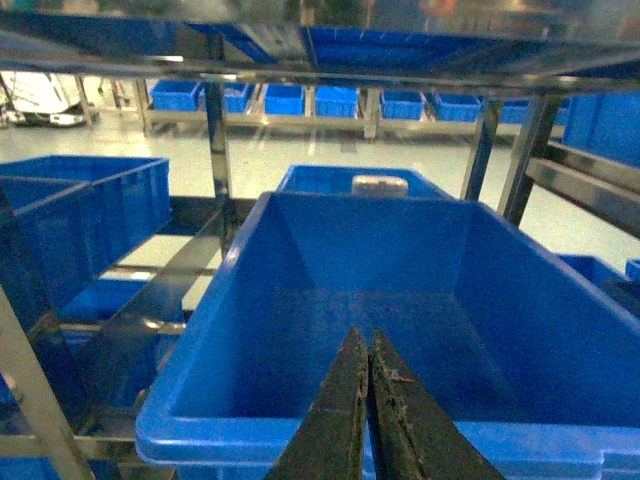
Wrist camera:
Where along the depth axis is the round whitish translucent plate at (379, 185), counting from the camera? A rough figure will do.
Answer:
92 cm
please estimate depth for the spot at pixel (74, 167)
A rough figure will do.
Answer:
105 cm
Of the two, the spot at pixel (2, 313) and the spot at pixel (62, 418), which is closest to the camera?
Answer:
the spot at pixel (2, 313)
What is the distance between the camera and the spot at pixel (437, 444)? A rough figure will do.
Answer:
6 cm
